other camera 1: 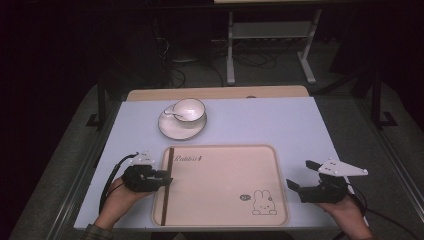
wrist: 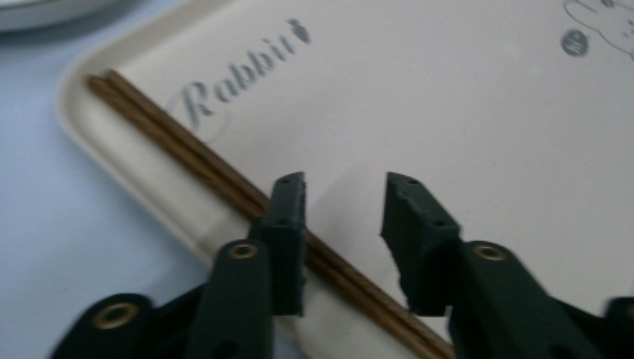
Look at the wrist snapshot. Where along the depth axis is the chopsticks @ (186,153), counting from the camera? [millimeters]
145 millimetres
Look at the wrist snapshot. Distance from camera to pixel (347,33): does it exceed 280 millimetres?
no
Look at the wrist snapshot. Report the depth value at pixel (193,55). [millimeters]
173 millimetres
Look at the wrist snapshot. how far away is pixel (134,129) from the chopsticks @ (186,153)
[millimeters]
29 millimetres
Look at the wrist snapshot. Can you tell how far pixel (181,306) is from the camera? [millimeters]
66 millimetres
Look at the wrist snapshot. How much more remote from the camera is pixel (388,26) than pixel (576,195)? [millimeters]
36 millimetres
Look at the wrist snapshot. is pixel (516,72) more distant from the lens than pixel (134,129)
yes
